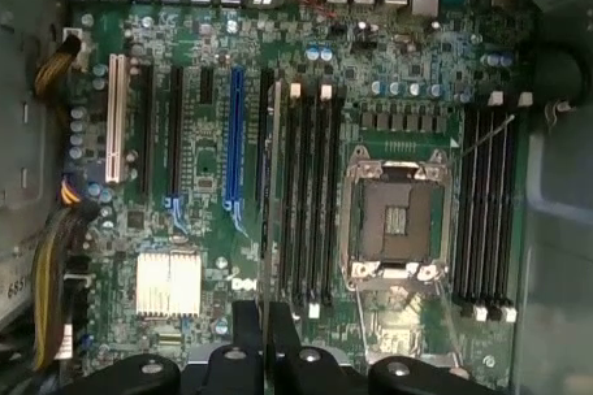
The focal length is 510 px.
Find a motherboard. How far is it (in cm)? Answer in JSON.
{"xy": [241, 140], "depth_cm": 35.6}
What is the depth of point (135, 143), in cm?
35.5
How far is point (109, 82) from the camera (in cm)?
34.6
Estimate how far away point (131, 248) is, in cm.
36.0
